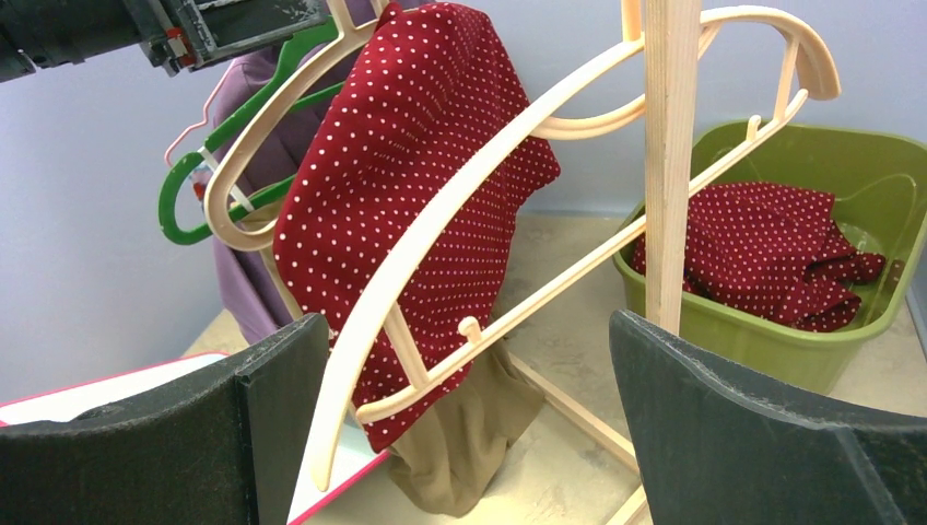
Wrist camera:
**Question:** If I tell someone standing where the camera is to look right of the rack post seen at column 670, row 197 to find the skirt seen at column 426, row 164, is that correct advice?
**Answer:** no

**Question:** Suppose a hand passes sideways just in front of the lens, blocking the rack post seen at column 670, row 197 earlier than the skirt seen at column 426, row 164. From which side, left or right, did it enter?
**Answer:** right

